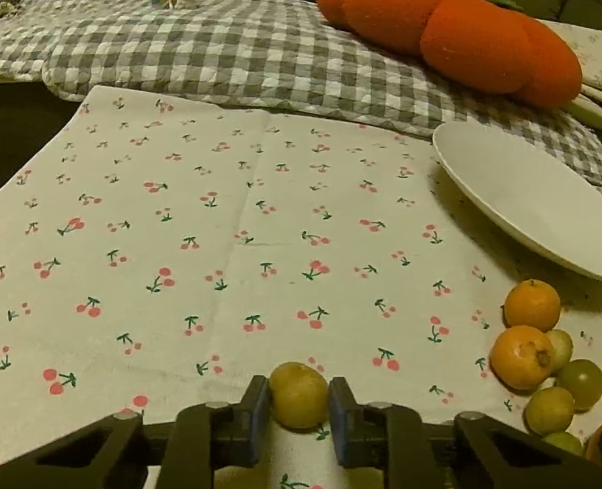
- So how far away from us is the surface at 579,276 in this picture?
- 283 mm
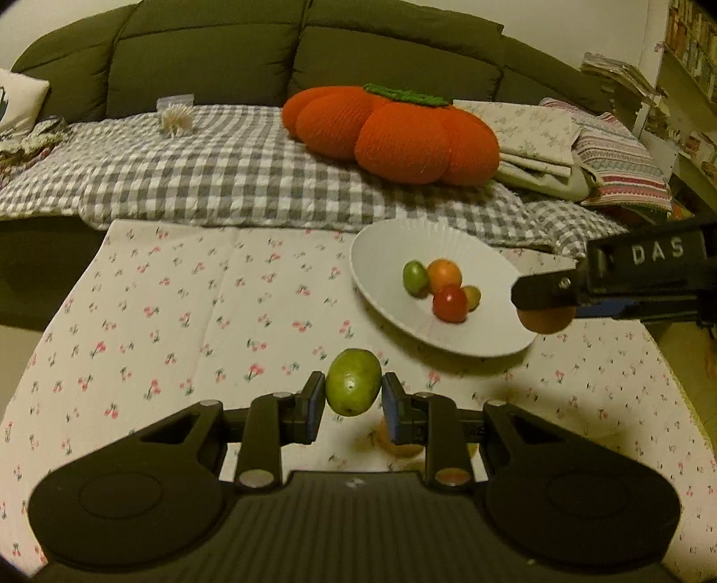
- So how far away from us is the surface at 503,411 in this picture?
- 89 mm
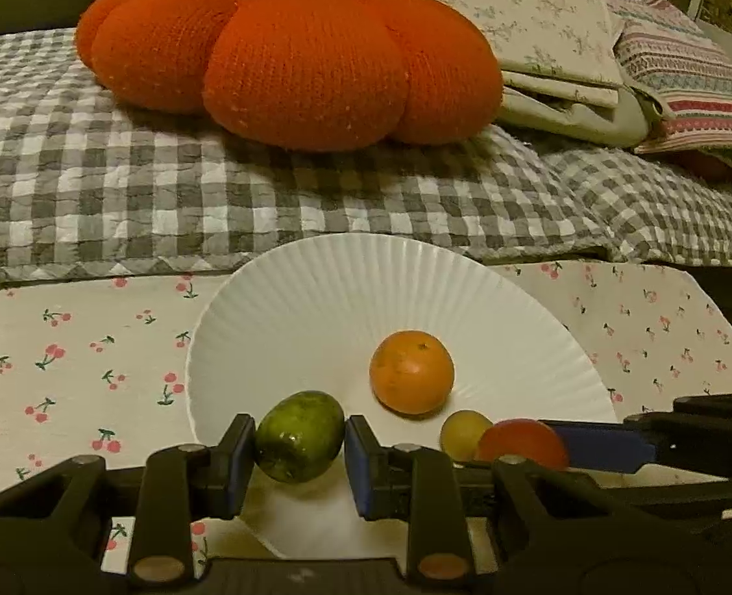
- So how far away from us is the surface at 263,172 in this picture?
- 305 mm
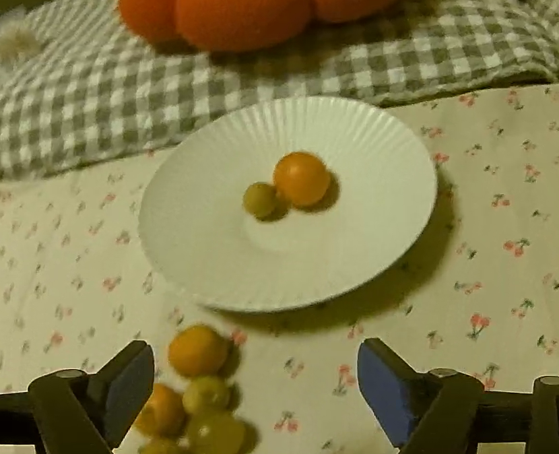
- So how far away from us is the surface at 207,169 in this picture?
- 401 mm
